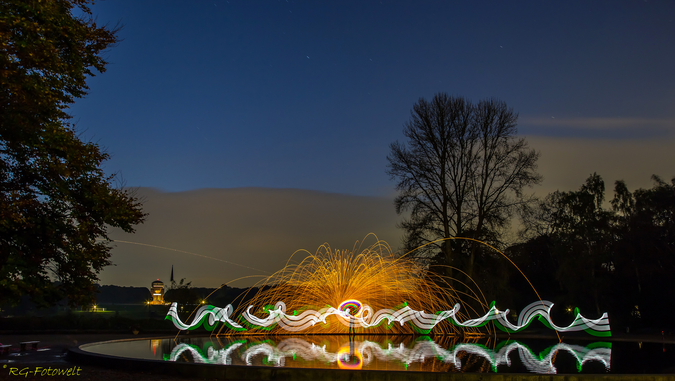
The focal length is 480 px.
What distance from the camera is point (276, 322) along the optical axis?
2112 centimetres

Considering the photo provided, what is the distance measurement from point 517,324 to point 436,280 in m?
8.69

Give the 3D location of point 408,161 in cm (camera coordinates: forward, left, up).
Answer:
(3045, -449, 181)

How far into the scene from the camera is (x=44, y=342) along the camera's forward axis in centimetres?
1789

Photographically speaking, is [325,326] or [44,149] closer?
[44,149]

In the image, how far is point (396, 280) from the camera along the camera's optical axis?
22828 mm

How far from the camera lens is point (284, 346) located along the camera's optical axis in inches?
631

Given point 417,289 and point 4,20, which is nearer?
point 4,20

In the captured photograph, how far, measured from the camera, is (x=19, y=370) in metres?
9.99

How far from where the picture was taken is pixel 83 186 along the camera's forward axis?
10.1 m

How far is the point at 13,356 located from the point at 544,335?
78.0 feet

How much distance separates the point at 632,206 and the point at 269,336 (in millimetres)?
35101

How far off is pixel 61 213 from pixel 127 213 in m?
1.32

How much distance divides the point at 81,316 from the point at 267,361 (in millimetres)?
18603

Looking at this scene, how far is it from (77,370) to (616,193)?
44204mm

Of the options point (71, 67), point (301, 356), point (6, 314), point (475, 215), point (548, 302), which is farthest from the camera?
point (6, 314)

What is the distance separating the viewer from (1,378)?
8852 millimetres

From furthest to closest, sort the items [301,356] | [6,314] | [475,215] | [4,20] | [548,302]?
1. [6,314]
2. [475,215]
3. [548,302]
4. [301,356]
5. [4,20]

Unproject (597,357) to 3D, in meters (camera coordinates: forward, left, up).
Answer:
(14.09, -7.57, -4.84)

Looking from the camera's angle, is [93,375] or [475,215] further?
[475,215]

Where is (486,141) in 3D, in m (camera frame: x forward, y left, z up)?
(30.05, -9.24, 3.03)

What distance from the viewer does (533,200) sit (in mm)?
28781

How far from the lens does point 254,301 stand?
75.2 ft
